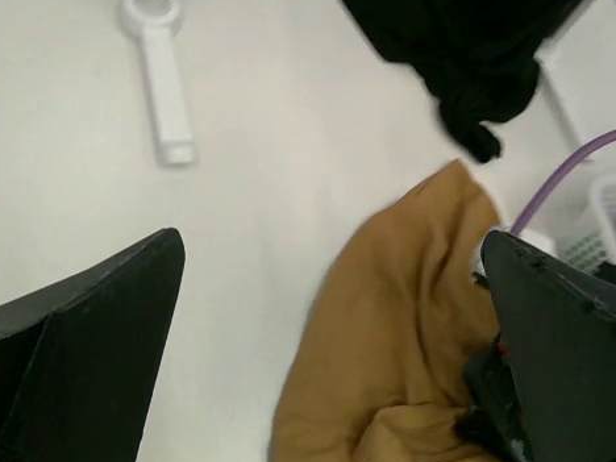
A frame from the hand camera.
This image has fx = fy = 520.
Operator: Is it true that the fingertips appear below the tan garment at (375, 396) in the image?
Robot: no
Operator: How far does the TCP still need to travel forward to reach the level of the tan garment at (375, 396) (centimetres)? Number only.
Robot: 5.7
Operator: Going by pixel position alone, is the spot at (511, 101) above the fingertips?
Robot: yes
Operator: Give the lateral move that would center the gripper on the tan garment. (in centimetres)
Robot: right 2.8
